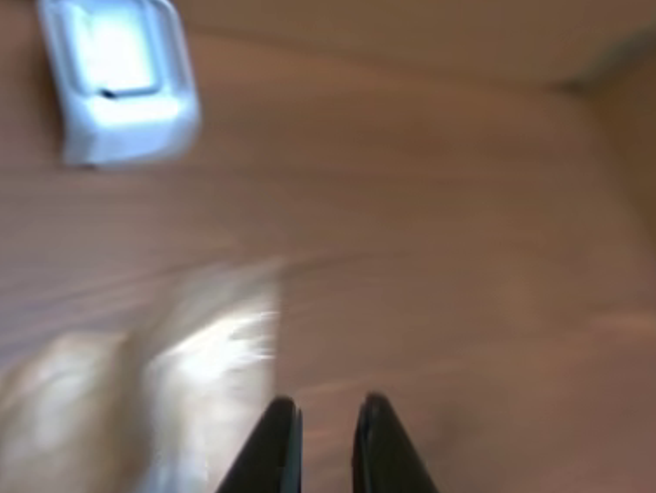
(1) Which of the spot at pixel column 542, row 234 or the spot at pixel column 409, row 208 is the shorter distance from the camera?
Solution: The spot at pixel column 409, row 208 sits closer.
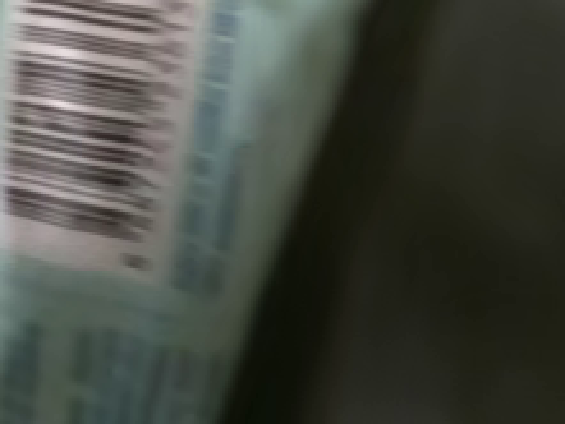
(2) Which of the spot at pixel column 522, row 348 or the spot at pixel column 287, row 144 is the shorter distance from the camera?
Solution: The spot at pixel column 287, row 144 sits closer.
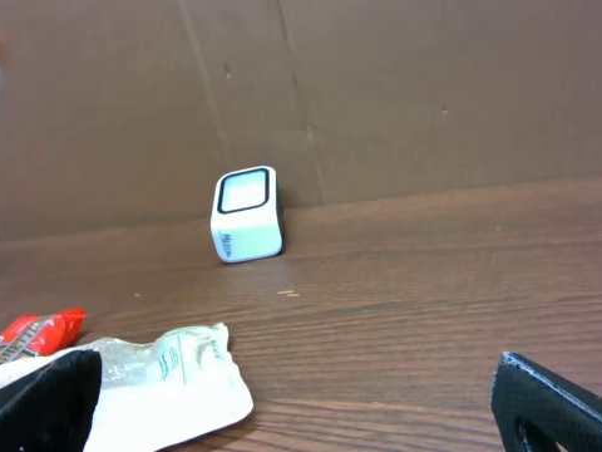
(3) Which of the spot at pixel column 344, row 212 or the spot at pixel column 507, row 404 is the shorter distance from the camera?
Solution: The spot at pixel column 507, row 404 sits closer.
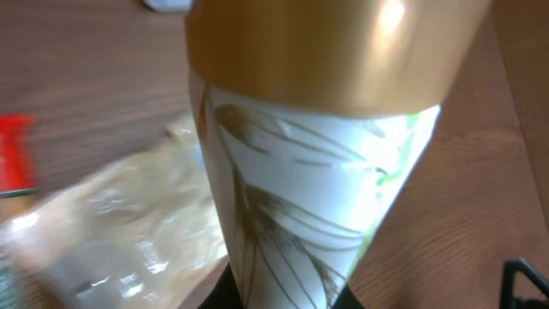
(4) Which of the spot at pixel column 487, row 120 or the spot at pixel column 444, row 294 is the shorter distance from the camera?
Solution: The spot at pixel column 444, row 294 sits closer.
